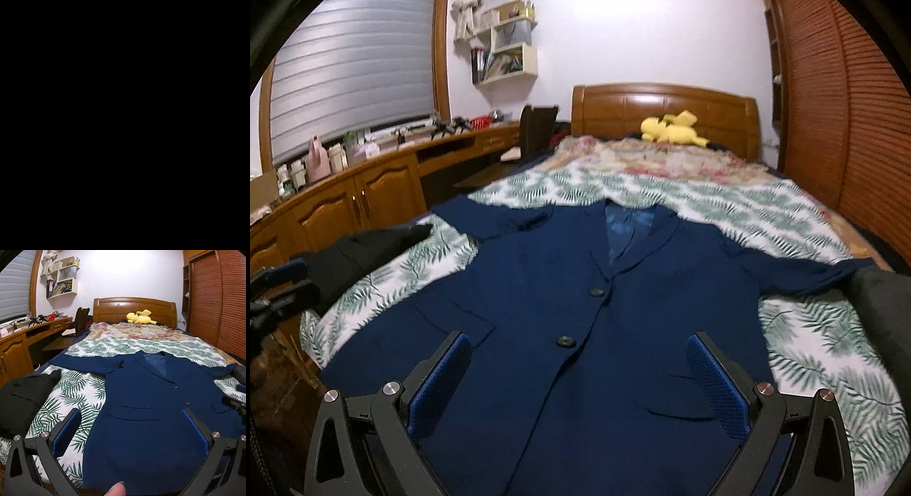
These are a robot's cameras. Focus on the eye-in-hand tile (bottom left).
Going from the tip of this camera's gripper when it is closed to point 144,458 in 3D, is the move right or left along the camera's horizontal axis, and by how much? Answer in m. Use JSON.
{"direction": "right", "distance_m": 0.028}

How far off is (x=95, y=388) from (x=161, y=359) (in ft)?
1.229

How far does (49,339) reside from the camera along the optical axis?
1.274 metres

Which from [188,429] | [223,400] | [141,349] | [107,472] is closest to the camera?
[188,429]

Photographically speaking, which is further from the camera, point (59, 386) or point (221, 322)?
point (221, 322)

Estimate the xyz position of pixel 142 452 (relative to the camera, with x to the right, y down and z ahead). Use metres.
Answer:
(0.035, 0.146, 0.175)

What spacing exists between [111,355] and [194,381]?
1.428ft

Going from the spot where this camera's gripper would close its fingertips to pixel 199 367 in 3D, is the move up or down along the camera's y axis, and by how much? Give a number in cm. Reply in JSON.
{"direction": "up", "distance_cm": 7.0}

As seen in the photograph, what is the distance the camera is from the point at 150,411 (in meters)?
0.274

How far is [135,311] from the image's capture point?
1.697 m

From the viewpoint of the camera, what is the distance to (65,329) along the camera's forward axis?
157.3 centimetres

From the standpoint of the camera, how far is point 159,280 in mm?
1497

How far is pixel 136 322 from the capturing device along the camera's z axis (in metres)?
1.590

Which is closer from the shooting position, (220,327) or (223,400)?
(223,400)

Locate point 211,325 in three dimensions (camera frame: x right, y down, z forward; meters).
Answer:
(1.031, -0.580, 0.997)

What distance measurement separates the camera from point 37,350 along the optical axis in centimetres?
105.1

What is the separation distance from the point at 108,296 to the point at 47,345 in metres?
1.266

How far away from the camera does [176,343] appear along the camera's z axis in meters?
0.906

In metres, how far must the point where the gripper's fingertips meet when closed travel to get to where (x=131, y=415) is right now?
0.144

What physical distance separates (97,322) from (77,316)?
0.652 metres

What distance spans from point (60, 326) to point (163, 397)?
1.709 meters

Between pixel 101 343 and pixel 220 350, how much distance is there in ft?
3.172

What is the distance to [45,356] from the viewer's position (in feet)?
3.707

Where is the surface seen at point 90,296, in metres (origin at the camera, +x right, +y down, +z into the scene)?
(-0.579, -1.326, 1.642)

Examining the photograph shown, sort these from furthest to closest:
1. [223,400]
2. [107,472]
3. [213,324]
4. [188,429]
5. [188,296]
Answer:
[188,296] → [213,324] → [223,400] → [107,472] → [188,429]

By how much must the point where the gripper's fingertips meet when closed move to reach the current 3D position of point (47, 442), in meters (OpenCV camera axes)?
(-0.063, 0.008, -0.070)

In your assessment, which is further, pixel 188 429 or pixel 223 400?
pixel 223 400
